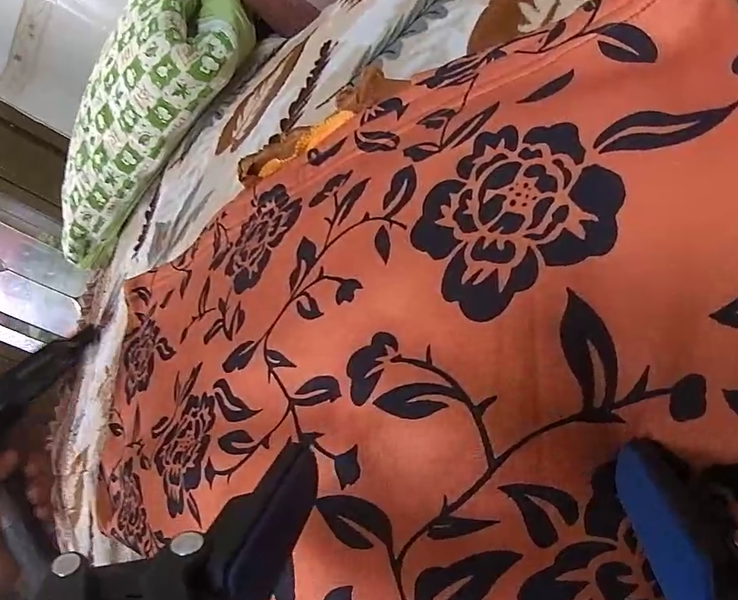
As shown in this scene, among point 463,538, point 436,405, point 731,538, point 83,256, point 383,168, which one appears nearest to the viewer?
point 731,538

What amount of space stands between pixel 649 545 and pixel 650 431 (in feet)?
0.099

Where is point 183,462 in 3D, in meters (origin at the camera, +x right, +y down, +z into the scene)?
(-0.102, 0.083, 0.225)

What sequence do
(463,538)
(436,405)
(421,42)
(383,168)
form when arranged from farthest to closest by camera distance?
(421,42)
(383,168)
(436,405)
(463,538)

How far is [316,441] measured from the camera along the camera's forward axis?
0.161m

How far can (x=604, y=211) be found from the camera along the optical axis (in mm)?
118

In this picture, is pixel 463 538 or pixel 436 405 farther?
pixel 436 405

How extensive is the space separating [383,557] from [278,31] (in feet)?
2.142

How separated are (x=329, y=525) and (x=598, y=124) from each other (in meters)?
0.158

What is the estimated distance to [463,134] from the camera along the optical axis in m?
0.178

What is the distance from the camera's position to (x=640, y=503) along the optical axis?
0.076 metres

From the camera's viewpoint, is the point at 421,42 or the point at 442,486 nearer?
the point at 442,486

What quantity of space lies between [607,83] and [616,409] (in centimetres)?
11.2

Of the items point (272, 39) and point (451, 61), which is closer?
point (451, 61)

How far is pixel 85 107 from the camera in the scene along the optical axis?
605 millimetres

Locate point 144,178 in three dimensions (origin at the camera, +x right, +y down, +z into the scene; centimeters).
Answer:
(-33.9, -17.8, 62.1)

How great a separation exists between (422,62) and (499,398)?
22.9 centimetres

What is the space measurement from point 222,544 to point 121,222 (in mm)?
745

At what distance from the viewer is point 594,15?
0.481 feet

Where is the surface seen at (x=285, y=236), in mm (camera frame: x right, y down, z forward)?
(-45, -33, 245)

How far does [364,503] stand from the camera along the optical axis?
136 millimetres

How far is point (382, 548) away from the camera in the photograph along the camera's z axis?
0.406 ft

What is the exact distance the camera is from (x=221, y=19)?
0.513 meters
